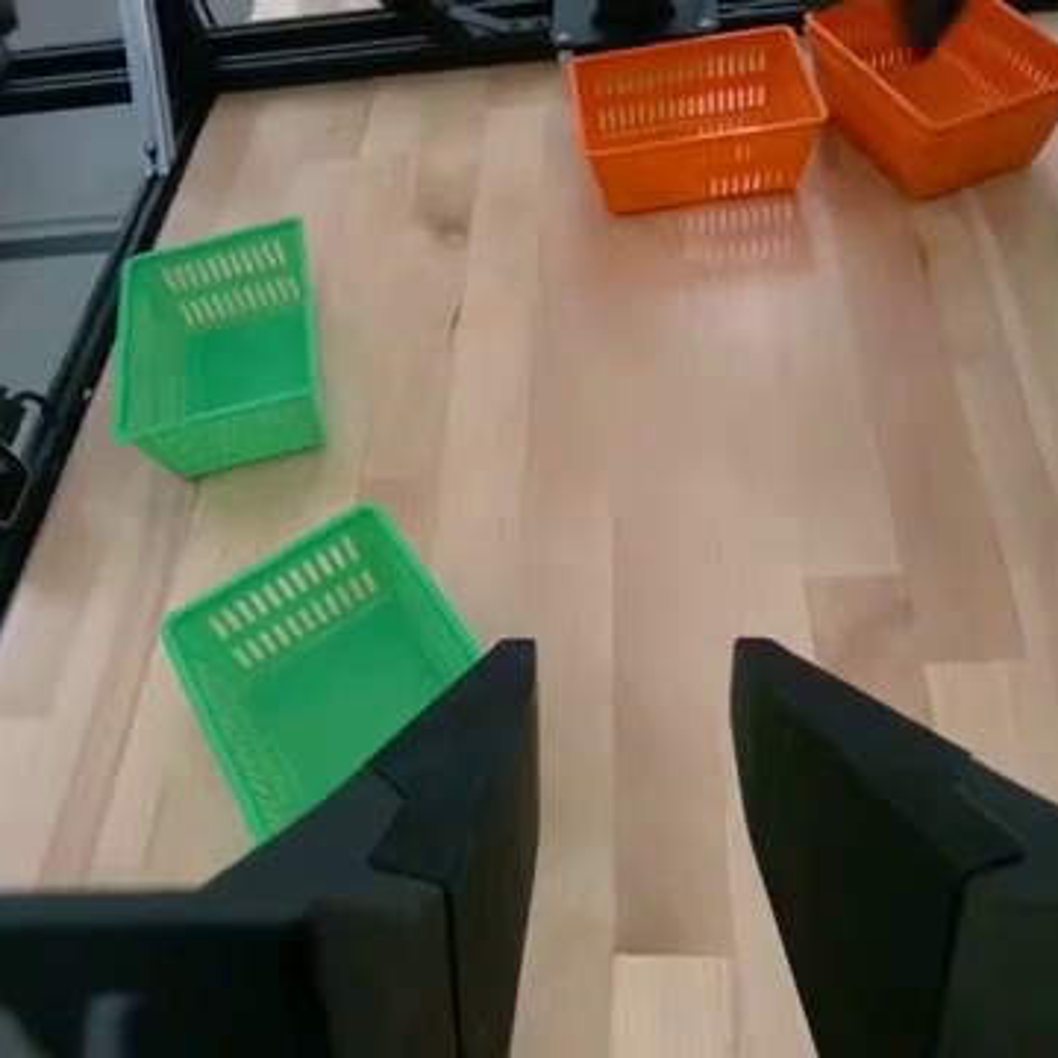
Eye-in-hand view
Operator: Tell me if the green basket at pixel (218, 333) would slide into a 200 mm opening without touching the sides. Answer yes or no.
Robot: yes
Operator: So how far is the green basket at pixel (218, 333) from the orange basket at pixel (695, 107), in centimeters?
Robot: 37.3 cm
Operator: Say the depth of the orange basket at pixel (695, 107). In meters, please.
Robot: 0.687 m
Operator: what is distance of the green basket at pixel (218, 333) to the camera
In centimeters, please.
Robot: 62.3 cm
